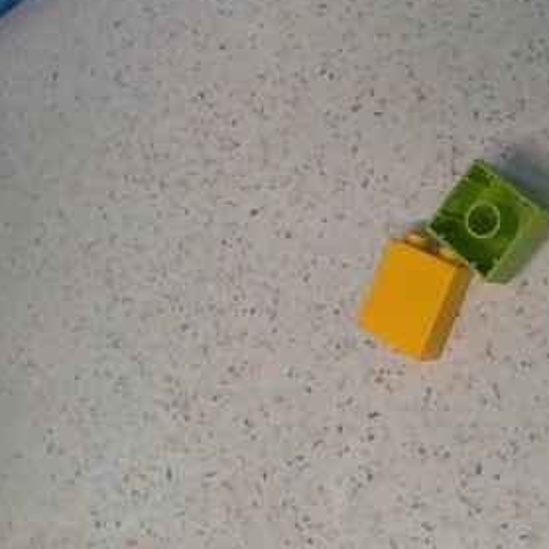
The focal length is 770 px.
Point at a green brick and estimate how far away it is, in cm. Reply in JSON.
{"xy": [487, 221], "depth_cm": 27.7}
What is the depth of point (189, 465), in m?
0.37
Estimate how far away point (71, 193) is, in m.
0.46
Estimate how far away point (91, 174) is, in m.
0.45
